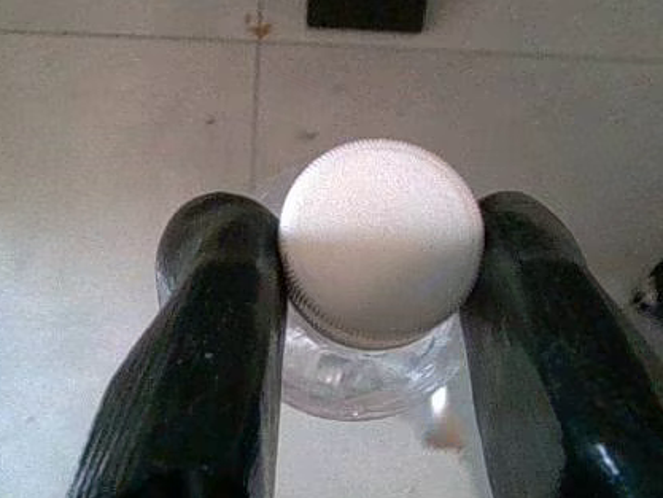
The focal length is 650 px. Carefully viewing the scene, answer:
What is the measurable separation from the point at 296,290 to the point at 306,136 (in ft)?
1.87

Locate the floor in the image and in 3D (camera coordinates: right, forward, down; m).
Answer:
(0, 139), at (-0.341, 0.649, -0.113)

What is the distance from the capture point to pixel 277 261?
8.7 cm

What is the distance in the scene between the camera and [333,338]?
3.61 inches

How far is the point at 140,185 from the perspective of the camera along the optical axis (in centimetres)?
65.3

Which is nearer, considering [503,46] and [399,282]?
[399,282]

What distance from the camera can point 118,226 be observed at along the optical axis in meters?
0.66

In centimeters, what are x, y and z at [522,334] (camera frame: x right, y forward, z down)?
(2.1, 7.1, 0.9)

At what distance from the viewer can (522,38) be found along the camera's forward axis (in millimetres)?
621

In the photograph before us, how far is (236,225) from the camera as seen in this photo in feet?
0.28

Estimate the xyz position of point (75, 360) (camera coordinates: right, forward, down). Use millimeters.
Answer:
(-267, 676, 115)

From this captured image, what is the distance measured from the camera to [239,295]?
72 mm

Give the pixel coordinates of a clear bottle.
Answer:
(371, 271)

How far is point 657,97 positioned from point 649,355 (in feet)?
2.17

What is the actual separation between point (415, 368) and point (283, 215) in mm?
44

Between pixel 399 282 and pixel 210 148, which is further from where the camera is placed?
pixel 210 148

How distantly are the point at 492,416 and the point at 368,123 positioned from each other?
57.8 centimetres

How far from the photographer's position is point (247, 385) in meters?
0.06
